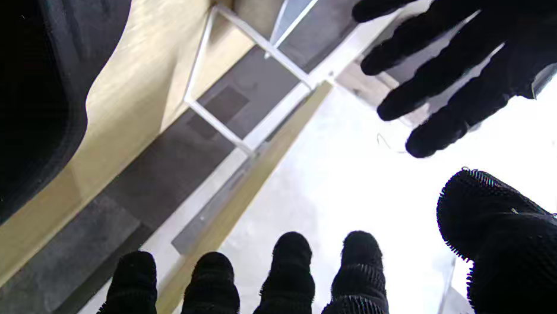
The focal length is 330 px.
the spot at (529, 133) distance from viewpoint: 81.8 centimeters
the spot at (348, 187) depth: 60.3 centimeters
depth diff the spot at (465, 147) - the spot at (393, 187): 10.2 centimeters
the spot at (129, 187) depth from viewpoint: 49.2 centimeters
direct distance the spot at (529, 133)–the spot at (348, 187): 56.5 centimeters
the spot at (391, 235) observed depth: 58.9 centimeters
